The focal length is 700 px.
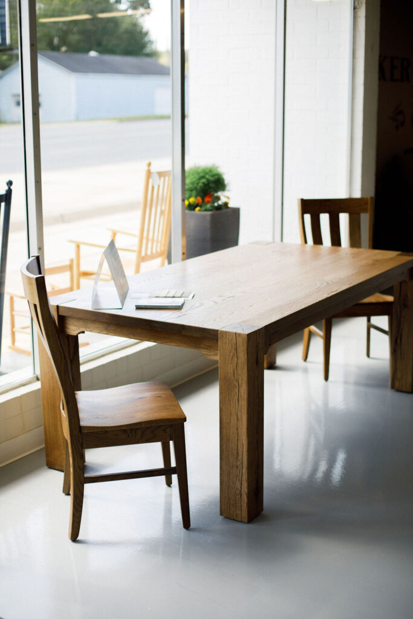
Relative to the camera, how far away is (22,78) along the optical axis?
9.71 ft

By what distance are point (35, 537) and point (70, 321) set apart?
2.64 ft

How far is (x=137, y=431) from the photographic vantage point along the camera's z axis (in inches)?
94.0

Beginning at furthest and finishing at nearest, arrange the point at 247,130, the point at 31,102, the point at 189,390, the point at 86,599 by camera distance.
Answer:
1. the point at 247,130
2. the point at 189,390
3. the point at 31,102
4. the point at 86,599

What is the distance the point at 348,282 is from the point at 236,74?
2199 millimetres

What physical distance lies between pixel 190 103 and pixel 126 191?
82 cm

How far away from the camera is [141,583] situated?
7.28 feet

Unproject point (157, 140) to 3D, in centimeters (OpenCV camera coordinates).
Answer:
(-28, -97, 403)

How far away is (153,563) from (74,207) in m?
2.06

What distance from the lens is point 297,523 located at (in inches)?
102

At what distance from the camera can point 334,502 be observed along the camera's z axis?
274 cm

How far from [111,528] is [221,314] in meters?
0.88

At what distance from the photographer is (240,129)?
4.76m

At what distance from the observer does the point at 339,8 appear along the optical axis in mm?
5328

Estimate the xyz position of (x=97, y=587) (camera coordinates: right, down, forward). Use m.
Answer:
(-0.34, 0.87, 2.20)

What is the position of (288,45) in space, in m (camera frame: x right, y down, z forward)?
(0.57, -1.84, 4.88)

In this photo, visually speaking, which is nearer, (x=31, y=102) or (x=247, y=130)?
(x=31, y=102)

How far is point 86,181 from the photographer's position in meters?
3.81

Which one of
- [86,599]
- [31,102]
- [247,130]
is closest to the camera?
[86,599]

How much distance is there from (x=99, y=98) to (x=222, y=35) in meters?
1.20

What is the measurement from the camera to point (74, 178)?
367 centimetres

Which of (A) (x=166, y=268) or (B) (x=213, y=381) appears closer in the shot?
(A) (x=166, y=268)

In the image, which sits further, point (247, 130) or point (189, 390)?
point (247, 130)
